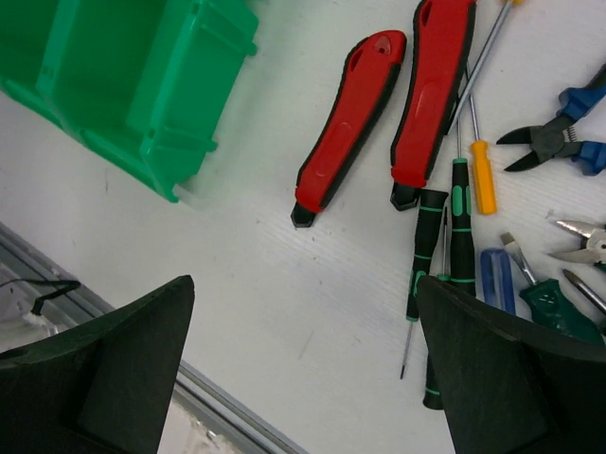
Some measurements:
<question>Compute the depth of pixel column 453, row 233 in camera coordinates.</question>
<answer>about 25.9 centimetres</answer>
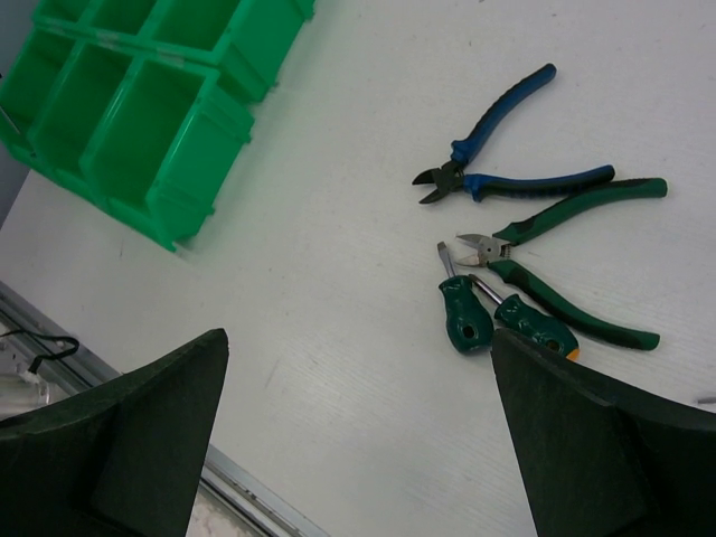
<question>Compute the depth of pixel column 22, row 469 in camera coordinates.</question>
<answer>about 6.0 centimetres</answer>
